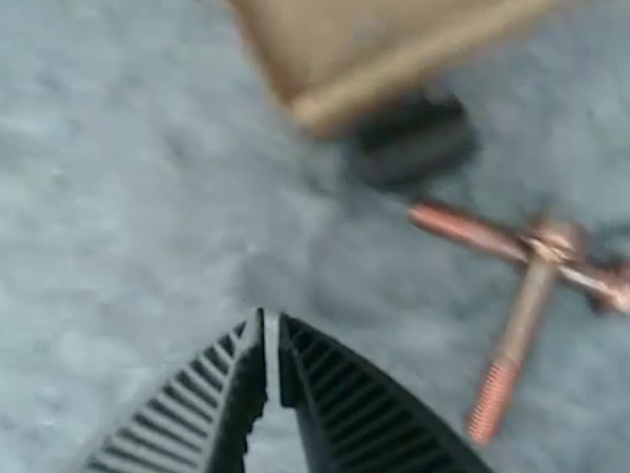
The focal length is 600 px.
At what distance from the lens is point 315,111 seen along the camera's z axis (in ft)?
0.52

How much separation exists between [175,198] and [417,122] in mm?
83

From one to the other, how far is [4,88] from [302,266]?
0.393ft

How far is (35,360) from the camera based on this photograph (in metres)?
0.20

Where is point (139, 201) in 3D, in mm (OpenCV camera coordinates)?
(-59, -12, 203)

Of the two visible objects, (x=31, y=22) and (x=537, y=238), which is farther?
(x=31, y=22)

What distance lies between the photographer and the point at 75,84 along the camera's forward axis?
0.687ft

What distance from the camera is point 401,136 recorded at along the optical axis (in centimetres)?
18.4

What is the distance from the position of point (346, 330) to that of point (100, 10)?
0.450ft

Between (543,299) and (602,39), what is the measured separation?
85 millimetres

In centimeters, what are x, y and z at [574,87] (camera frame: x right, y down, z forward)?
(8.3, -4.7, 19.2)

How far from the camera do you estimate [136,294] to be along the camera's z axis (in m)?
0.20

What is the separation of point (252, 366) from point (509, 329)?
4.02 inches

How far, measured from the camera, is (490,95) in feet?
0.64

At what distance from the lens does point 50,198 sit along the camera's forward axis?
0.21m

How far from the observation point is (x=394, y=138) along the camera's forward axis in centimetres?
18.4

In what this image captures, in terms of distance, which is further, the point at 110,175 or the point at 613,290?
the point at 110,175

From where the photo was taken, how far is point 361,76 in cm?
15.6

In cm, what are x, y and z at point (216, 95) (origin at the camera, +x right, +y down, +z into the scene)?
(-3.3, -4.7, 20.4)

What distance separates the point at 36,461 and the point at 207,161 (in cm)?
11.5

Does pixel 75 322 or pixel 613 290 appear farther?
pixel 75 322
